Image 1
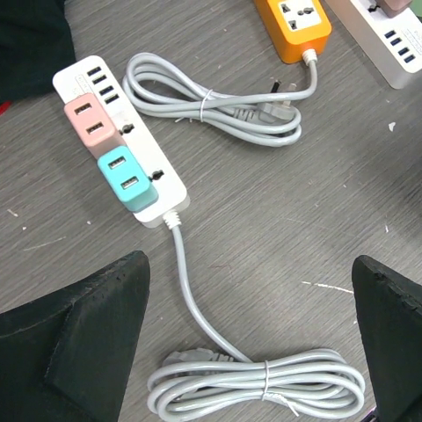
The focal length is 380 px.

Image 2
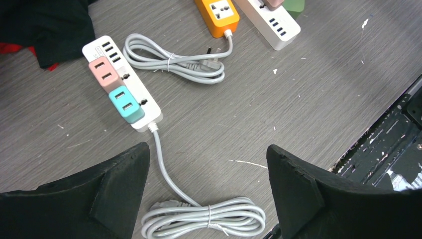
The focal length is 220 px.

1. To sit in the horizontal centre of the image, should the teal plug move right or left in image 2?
Right.
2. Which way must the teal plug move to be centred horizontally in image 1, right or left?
Right.
